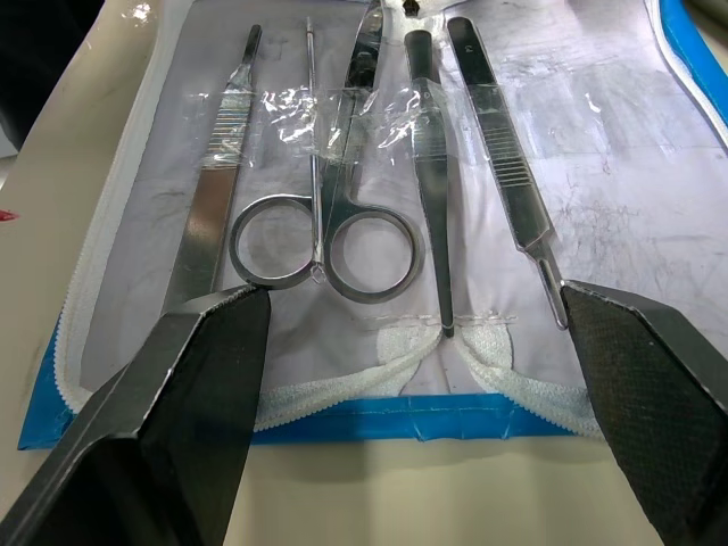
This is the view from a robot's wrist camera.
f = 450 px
From where this photo was taken, how far away is the point at 291,331?
A) 0.103 m
B) 0.048 m
C) 0.070 m
-> A
Depth of the thin silvery steel instruments at 342,193 from the viewer?
A) 0.063 m
B) 0.124 m
C) 0.032 m
-> B
How much depth separates the point at 512,241 from the point at 216,80?
A) 0.005 m
B) 0.018 m
C) 0.036 m
D) 0.009 m
-> C
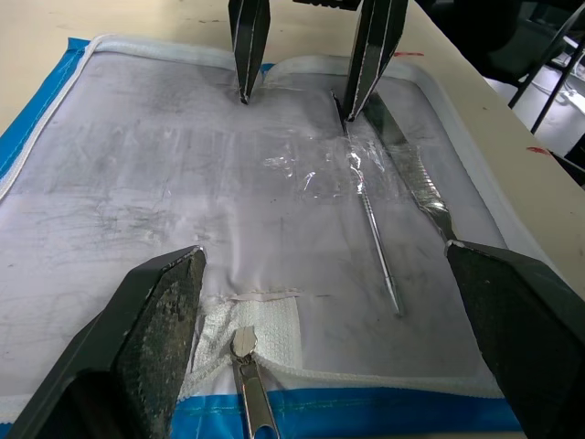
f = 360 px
From where this photo was taken, how far away is the point at 398,170?
A) 0.227 m
B) 0.142 m
C) 0.089 m
-> B
Depth of the point at 51,349 from the viewer?
A) 0.170 m
B) 0.327 m
C) 0.089 m
-> C
How much depth separates the point at 459,157 from the point at 215,55?
A) 0.006 m
B) 0.010 m
C) 0.016 m
D) 0.027 m
-> D
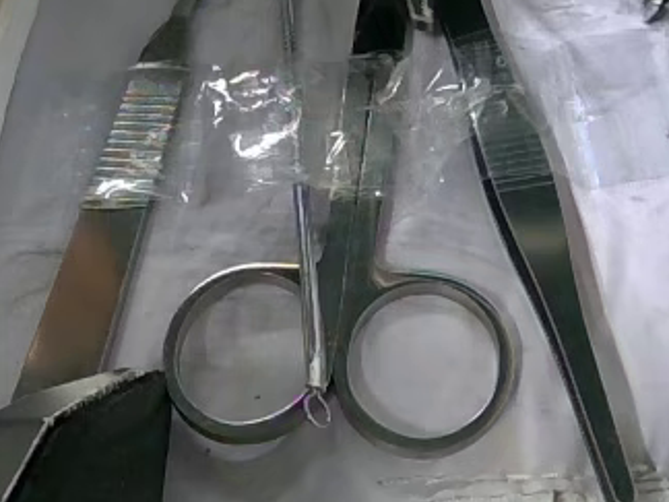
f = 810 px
From where this photo was taken, how far away is the flat ribbed handle at 126,162?
A) 0.091 m
B) 0.063 m
C) 0.130 m
D) 0.187 m
-> C
Depth of the point at 172,352 from the viewer?
A) 0.043 m
B) 0.106 m
C) 0.068 m
D) 0.166 m
-> B
How much depth separates the point at 432,290 from the point at 552,69?
-> 0.021 m
